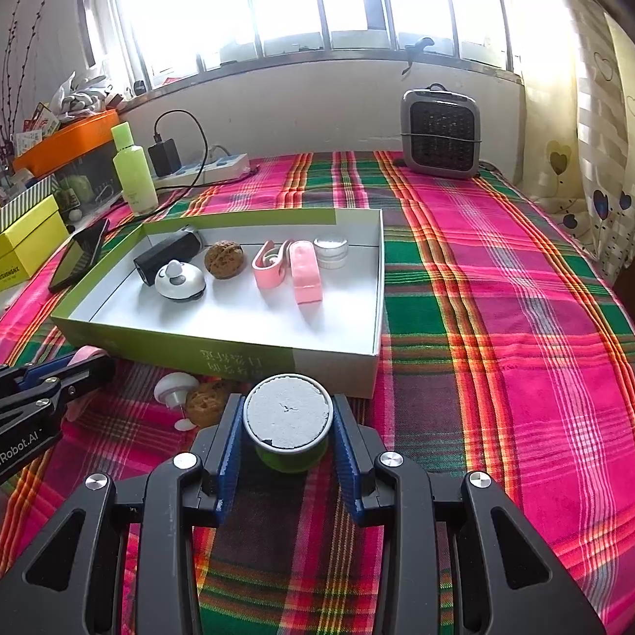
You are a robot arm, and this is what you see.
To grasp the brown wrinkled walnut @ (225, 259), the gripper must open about 3.1 cm.
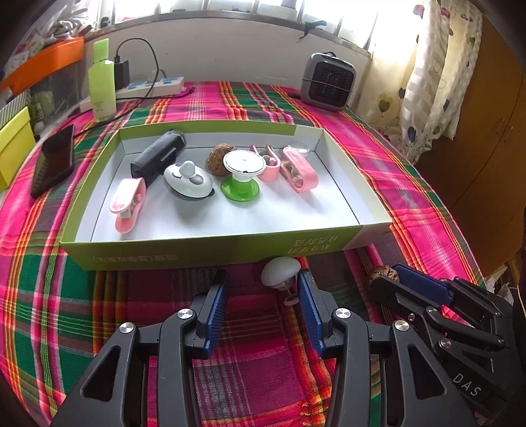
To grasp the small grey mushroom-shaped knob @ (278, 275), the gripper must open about 1.9 cm.
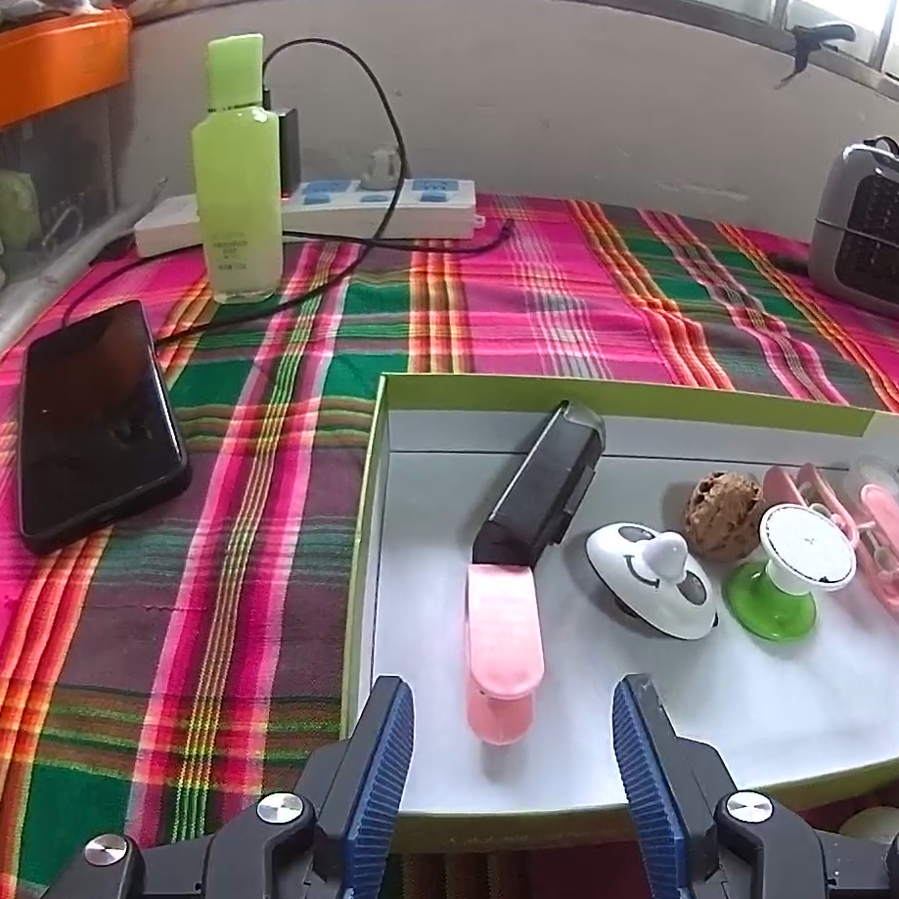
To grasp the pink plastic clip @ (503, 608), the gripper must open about 1.8 cm.
